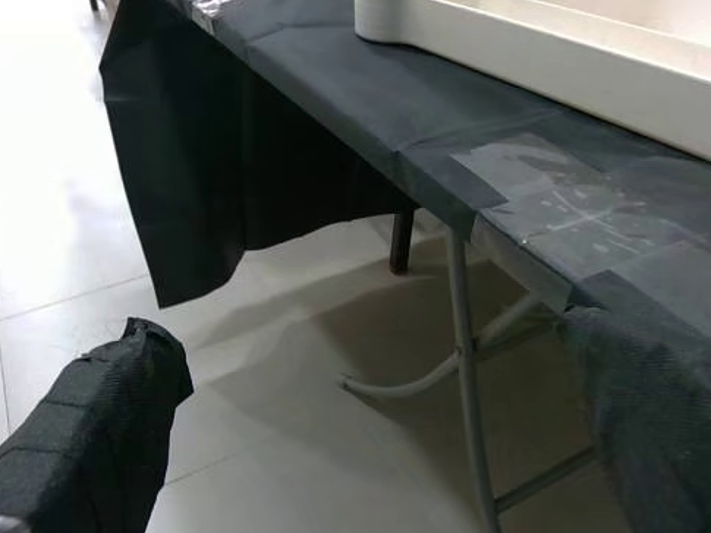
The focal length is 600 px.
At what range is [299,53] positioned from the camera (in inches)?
17.17

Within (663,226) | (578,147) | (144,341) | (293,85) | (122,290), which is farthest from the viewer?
(122,290)

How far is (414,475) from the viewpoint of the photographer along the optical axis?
0.943 m

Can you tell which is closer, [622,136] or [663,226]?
[663,226]

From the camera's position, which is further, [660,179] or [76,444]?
[660,179]

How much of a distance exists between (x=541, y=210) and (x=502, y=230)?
0.024m

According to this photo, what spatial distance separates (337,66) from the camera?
16.26 inches

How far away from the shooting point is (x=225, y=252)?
1.041m

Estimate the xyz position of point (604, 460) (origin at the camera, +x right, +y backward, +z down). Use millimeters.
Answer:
(38, -91, 29)

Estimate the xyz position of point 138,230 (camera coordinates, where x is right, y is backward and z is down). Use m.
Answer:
(-0.341, -0.933, -0.056)

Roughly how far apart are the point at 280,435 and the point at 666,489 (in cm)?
97.5

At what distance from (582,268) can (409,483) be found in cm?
77.3

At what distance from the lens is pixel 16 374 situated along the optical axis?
1.111 metres

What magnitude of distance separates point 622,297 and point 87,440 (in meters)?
0.200

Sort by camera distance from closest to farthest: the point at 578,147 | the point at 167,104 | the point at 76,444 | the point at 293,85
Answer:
the point at 76,444, the point at 578,147, the point at 293,85, the point at 167,104

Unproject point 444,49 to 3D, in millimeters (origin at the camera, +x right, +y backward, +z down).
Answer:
(64, -430, -155)

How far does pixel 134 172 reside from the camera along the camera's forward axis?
2.855 feet

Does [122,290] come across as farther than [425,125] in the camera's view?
Yes

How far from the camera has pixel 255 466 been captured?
0.950m

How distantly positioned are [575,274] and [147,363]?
0.613 feet

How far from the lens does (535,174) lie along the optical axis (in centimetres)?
29.4

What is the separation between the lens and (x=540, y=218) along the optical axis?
0.863ft

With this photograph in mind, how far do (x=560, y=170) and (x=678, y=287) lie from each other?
0.308 ft
